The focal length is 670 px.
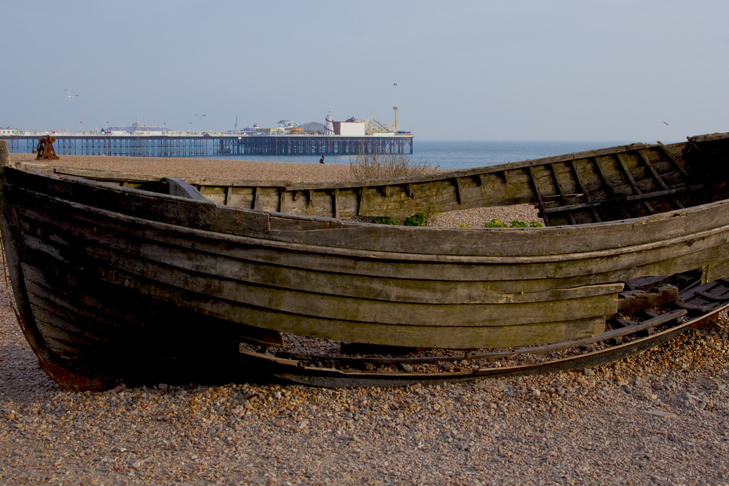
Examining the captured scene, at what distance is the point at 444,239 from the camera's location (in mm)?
4644

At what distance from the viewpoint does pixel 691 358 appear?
20.0 feet

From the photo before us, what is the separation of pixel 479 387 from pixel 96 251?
308cm

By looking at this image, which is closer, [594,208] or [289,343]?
[289,343]

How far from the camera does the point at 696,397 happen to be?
526cm

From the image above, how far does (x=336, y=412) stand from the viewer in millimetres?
4956

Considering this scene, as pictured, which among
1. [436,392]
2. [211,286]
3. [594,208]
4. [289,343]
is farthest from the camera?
[594,208]

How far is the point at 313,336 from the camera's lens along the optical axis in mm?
4728

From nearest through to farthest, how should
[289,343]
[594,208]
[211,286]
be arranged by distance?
[211,286], [289,343], [594,208]

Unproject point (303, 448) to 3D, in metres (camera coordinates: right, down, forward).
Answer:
(-0.40, 1.36, 4.44)

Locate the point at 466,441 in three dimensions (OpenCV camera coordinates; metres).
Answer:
(0.70, 1.35, 4.56)

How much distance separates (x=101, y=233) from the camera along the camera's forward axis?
4521mm

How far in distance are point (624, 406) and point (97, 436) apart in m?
3.85

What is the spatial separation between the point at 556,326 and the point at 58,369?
12.6ft

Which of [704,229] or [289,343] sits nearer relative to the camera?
[704,229]

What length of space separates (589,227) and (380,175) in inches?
443

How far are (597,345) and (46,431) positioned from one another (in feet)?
15.1

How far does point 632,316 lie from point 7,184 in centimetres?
542

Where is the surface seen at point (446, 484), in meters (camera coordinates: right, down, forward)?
(0.49, 1.44, 4.00)

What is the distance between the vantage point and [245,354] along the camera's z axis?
191 inches

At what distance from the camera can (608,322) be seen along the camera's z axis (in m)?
6.34

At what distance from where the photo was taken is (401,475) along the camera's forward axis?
411 cm
